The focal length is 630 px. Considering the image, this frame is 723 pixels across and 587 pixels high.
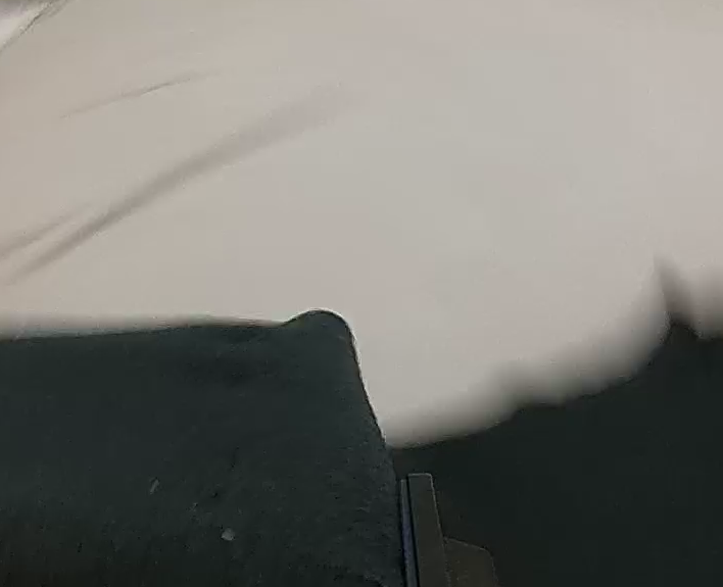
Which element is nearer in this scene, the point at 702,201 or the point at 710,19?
the point at 702,201

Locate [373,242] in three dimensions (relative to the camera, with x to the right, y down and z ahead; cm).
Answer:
(0.4, -1.7, 21.3)

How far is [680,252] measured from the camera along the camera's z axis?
203 millimetres

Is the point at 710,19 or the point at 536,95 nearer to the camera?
the point at 536,95

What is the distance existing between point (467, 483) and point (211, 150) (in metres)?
0.190

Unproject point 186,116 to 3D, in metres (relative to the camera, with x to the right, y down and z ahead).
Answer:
(-0.088, -0.089, 0.299)

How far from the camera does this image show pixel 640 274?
19.6 centimetres

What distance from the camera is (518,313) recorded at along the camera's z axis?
18.4 centimetres

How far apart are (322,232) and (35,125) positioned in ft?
0.691

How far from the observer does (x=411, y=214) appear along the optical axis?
224 mm

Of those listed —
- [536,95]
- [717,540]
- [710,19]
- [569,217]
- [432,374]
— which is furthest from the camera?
[710,19]

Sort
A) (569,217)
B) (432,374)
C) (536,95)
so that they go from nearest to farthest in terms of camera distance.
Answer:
1. (432,374)
2. (569,217)
3. (536,95)

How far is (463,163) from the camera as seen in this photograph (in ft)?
0.821

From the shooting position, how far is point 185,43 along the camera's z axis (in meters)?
0.388

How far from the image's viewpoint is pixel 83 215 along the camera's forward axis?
0.239 m

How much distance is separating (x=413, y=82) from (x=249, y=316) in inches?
7.16

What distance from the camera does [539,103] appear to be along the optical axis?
294 millimetres

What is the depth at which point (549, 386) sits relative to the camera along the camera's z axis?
163mm

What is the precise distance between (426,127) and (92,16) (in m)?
0.380

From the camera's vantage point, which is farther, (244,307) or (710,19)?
(710,19)

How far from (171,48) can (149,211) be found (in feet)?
0.670

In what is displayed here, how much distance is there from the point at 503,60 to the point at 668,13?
214mm

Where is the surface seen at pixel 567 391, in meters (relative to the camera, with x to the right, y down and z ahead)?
(0.055, 0.026, 0.162)
